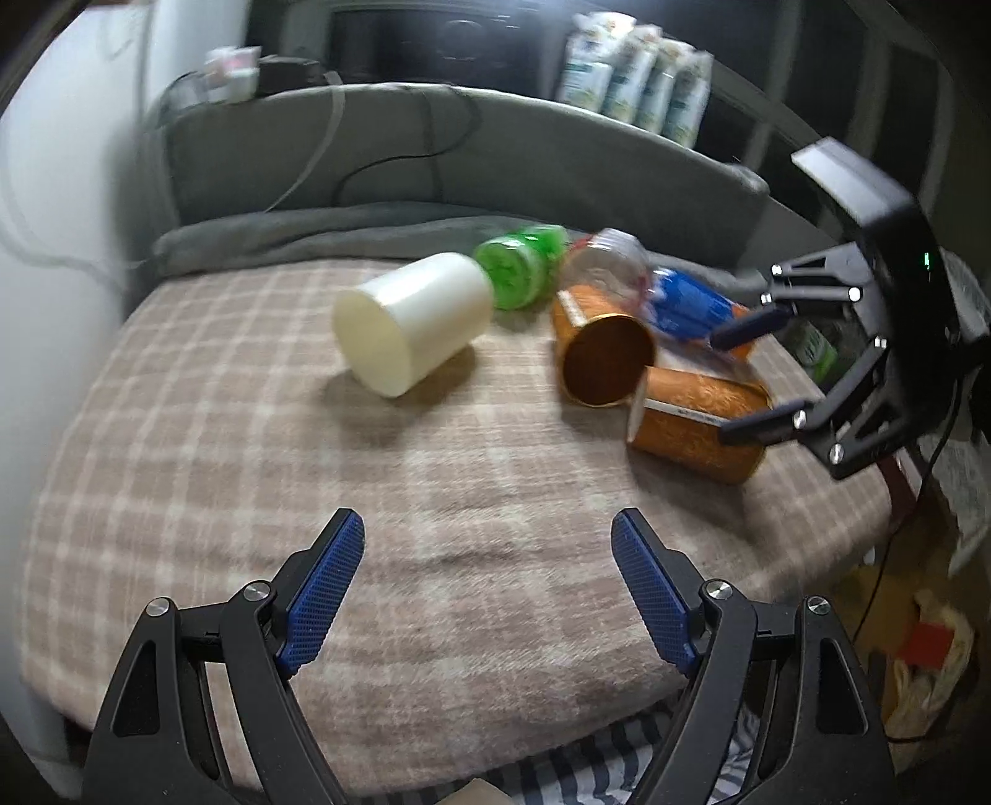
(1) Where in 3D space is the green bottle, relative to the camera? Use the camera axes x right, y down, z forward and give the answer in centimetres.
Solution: (2.7, -12.6, 30.2)
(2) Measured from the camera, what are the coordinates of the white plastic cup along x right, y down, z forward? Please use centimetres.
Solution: (-5.0, -4.7, 19.9)
